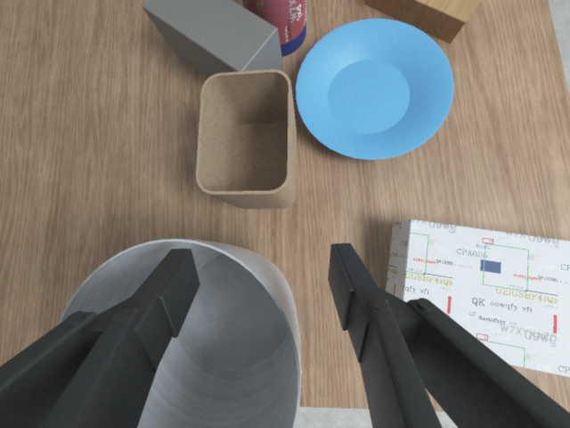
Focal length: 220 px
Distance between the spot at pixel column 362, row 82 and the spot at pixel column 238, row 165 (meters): 0.15
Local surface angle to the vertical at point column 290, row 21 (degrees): 0
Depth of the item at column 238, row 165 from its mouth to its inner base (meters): 0.07
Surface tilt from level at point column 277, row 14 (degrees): 90
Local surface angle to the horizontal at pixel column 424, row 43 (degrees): 22
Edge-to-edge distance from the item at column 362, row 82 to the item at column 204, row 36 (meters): 0.02
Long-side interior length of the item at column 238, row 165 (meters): 0.09
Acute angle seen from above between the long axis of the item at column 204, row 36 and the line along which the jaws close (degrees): 40
